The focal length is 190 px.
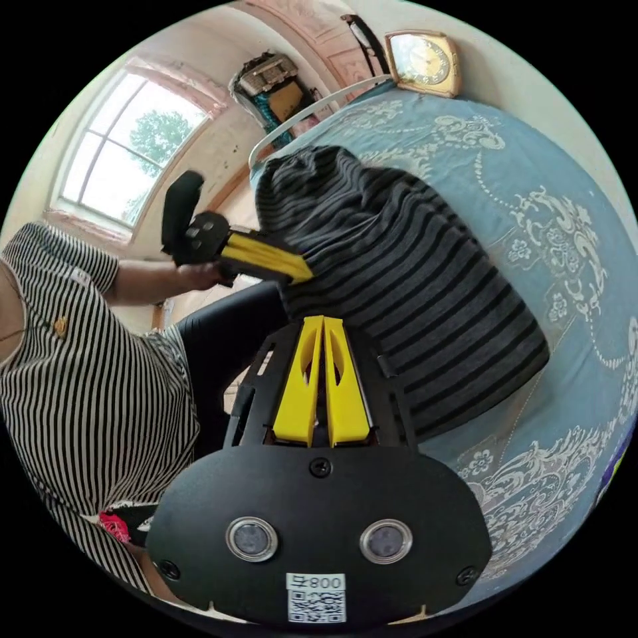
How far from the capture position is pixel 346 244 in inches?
13.58

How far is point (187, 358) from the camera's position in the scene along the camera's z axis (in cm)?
40.2

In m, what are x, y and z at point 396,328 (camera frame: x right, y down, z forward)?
(0.117, 0.006, 0.276)

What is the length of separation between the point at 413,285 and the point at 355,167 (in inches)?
12.23

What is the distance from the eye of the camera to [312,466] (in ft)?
0.15

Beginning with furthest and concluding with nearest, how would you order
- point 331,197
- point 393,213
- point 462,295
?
point 331,197
point 393,213
point 462,295

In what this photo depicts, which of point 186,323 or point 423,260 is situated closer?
point 423,260

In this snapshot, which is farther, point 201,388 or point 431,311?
point 201,388

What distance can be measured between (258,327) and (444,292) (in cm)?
40.8

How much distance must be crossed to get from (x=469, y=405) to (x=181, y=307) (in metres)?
3.36

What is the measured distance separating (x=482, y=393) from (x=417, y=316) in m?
0.16

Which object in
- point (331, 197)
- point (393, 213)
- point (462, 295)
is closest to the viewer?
point (462, 295)

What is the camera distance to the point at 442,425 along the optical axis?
0.726 feet

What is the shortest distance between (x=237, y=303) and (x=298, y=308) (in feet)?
0.68

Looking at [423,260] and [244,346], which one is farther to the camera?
[244,346]

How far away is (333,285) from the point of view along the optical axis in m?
0.34

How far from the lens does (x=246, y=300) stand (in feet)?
1.49

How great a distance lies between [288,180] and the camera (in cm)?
46.0

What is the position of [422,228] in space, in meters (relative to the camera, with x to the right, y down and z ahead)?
(0.172, -0.162, 0.264)

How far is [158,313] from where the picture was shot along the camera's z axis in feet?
10.04

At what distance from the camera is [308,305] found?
0.34 metres

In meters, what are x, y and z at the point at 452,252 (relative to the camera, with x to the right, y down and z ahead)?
(0.204, -0.113, 0.234)
